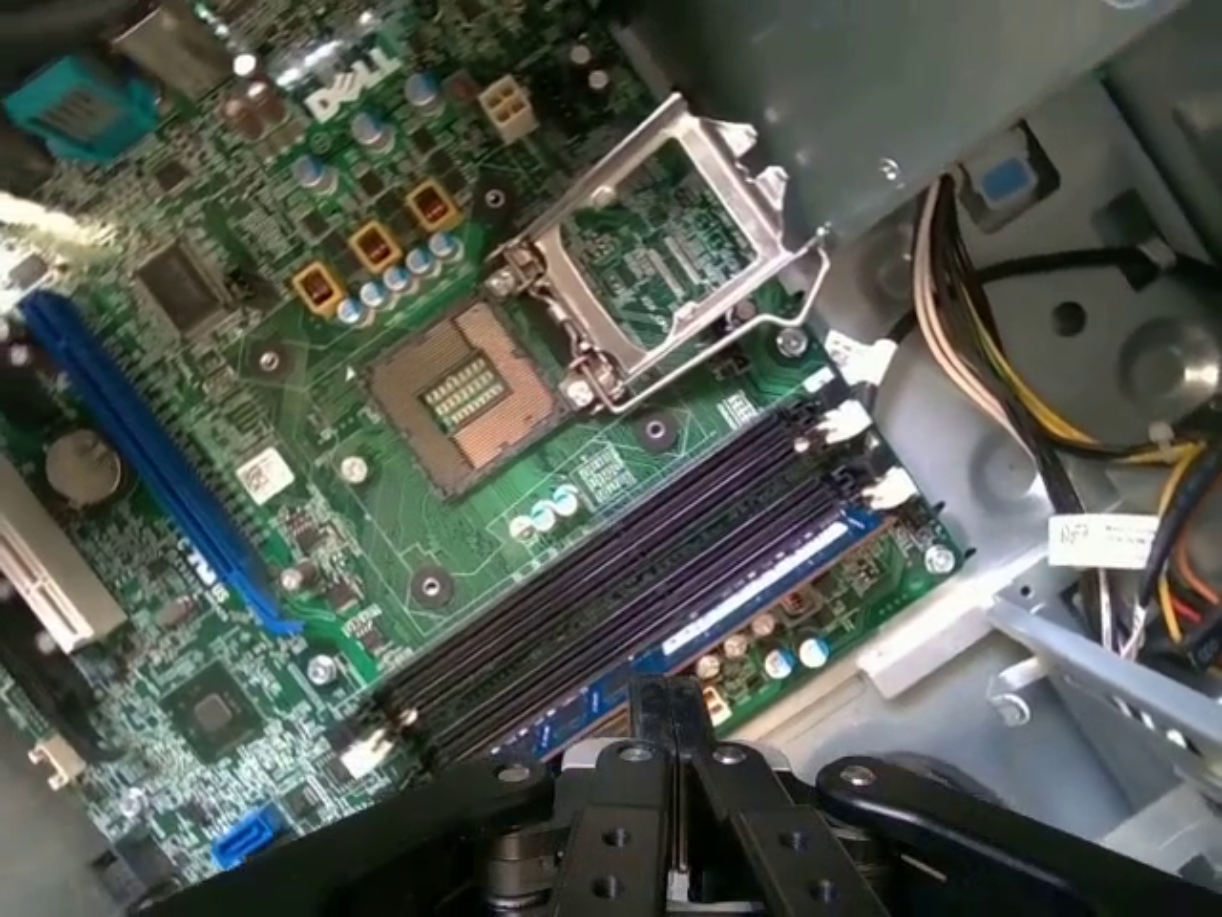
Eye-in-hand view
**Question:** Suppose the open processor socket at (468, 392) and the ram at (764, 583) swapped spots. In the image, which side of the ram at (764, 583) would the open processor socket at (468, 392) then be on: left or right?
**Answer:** right

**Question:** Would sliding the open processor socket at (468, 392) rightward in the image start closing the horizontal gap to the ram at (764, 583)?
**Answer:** yes

